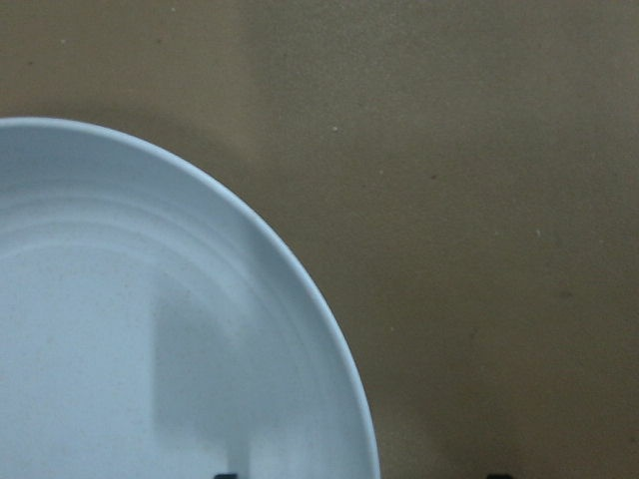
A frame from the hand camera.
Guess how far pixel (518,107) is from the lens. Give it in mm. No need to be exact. about 156 mm
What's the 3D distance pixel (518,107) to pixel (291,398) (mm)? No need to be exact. about 125 mm
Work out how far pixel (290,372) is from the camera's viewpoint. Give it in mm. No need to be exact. about 155 mm
